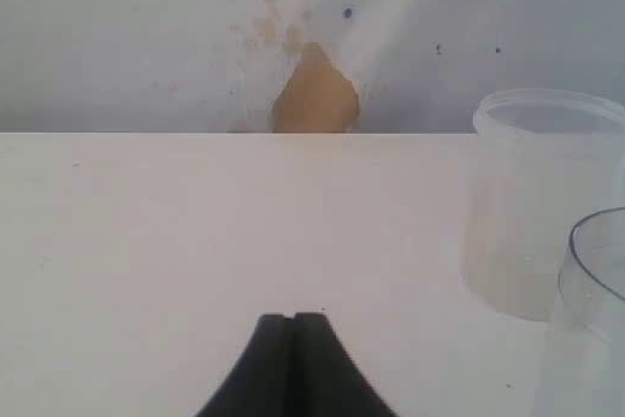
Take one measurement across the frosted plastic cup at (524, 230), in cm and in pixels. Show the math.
Real span ≈ 15.8 cm
Edge pixels: (501, 311), (565, 92)
Span in pixels = √((565 − 501)² + (311 − 92)²) = 228 px
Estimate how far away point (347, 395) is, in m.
0.087
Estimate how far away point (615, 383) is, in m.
0.231
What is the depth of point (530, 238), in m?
0.390
